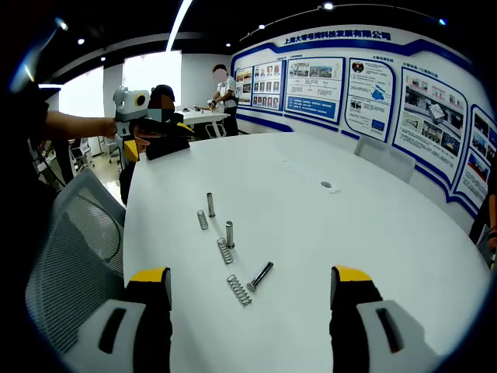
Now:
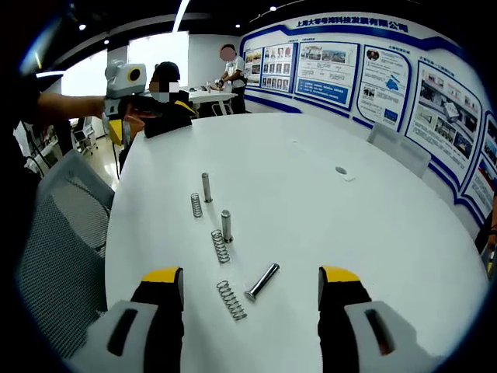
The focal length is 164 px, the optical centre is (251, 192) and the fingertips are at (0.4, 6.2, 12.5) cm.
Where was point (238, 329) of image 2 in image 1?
[245, 312]
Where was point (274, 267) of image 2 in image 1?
[269, 265]
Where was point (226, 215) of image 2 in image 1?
[229, 225]
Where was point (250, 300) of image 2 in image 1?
[251, 290]
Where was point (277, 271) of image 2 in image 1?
[271, 268]
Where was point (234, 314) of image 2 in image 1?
[241, 301]
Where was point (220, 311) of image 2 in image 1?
[228, 300]
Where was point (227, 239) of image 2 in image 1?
[230, 245]
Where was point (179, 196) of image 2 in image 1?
[184, 212]
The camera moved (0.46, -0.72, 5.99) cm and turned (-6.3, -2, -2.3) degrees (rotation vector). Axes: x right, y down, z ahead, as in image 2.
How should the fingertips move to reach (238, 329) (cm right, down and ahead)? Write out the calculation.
In image 1: (245, 312)
Lens distortion: too large to triangulate
Depth ≈ 13.7 cm
Right of the camera ≈ -1.4 cm
Down from the camera ≈ 15.5 cm
Offset = (right, down, depth) - fingertips = (-1.4, 15.5, 13.7) - (0.4, 6.2, 12.5) = (-1.8, 9.3, 1.2) cm
Between the fingers? no
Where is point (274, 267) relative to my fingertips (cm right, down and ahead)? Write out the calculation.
In image 1: (269, 265)
Lens distortion: small
With the camera's turn undone = (269, 265) rotated by (6.3, 2, 2.3) degrees = (271, 245)
Parallax in y = 245 - 267 = -22 px
Pixels from centre = 245 - 192 = 53 px
Depth = (focal length × move down - pixels from centre × move ahead) / parallax = (164 × (-0.72) - 53 × 5.99) / (-22) = (-118.08 - 317.47) / (-22) = -435.55 / (-22) = 19.8 cm
Right of the camera ≈ 3.0 cm
Down from the camera ≈ 9.9 cm
Offset = (right, down, depth) - fingertips = (3.0, 9.9, 19.8) - (0.4, 6.2, 12.5) = (2.6, 3.7, 7.3) cm
Between the fingers? no
